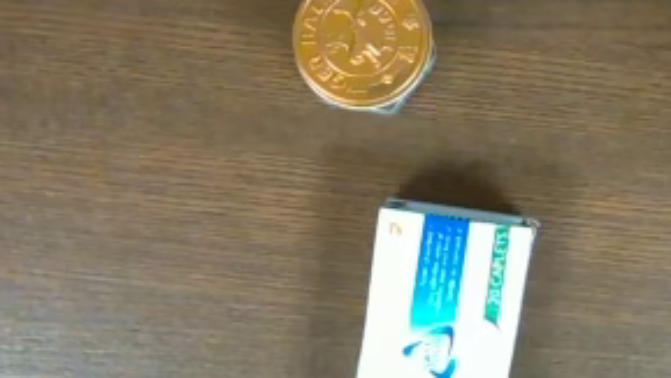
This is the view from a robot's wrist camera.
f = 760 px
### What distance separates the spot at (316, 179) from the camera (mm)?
approx. 267 millimeters

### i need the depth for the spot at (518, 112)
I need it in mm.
approx. 258 millimeters

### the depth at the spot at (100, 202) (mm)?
approx. 276 millimeters

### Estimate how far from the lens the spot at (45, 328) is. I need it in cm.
approx. 28.0 centimeters

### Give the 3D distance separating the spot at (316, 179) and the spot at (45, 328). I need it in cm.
approx. 10.8 centimeters

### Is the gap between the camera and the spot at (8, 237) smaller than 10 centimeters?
no

